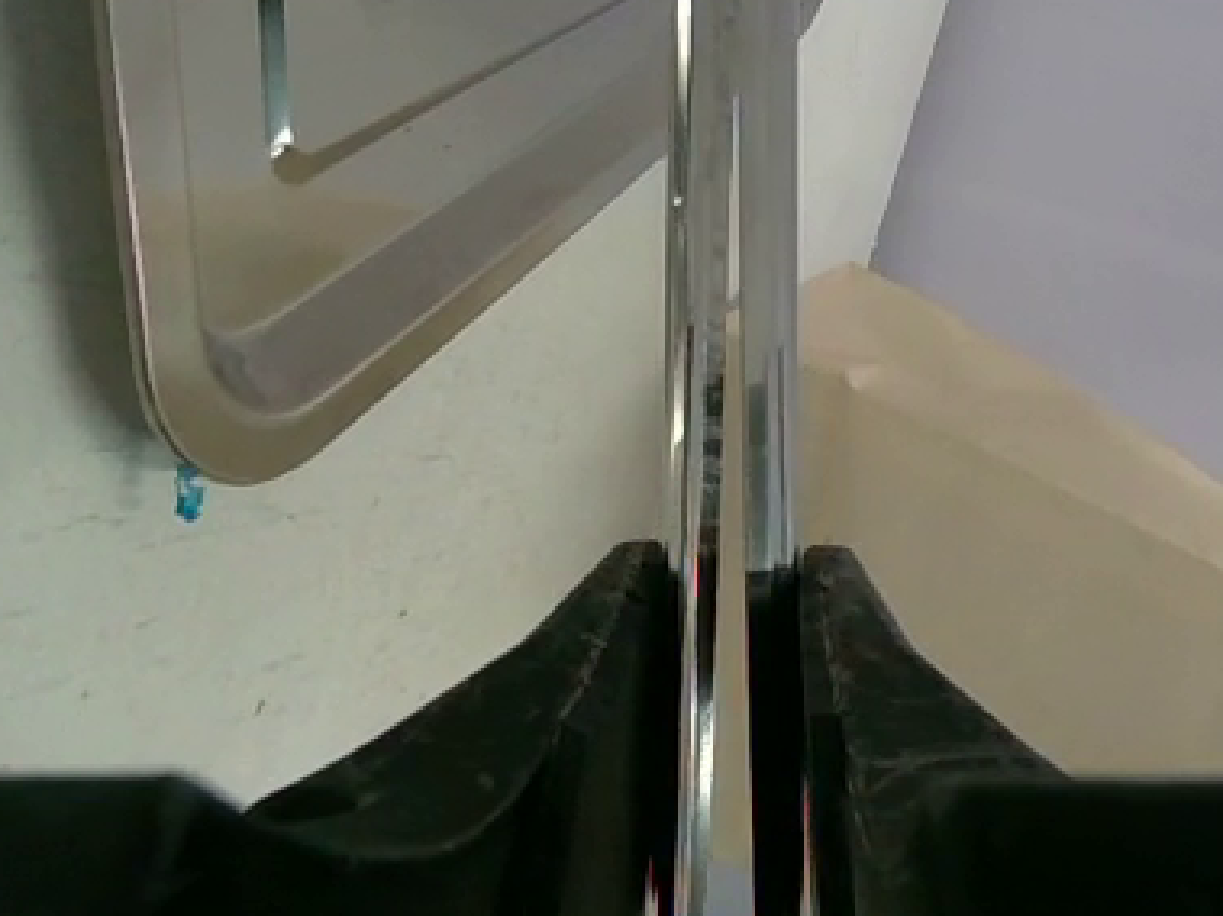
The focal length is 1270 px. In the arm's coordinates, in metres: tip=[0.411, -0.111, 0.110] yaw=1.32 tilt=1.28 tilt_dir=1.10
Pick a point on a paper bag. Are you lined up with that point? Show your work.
Paper bag: at (1137, 624)
Where the gripper would land, going straight down: (62, 371)
Error right in the image ≈ 0.115 m
Error up in the image ≈ -0.265 m
Image right, in the arm's axes = (cos(yaw), sin(yaw)) = (cos(1.32), sin(1.32)) = (0.248, 0.969)
Image up, in the arm's axes = (-sin(yaw), cos(yaw)) = (-0.969, 0.248)
Move = error right × image right + error up × image up = 0.115 × (0.248, 0.969) + (-0.265) × (-0.969, 0.248) = (0.285, 0.046) m
Goal = tip + move = (0.411, -0.111) + (0.285, 0.046) = (0.696, -0.065) m
Distance to move = √(0.285² + 0.046²) = 0.289 m
Lined up (within 0.02 m)? 0.289 ≥ 0.02, so no
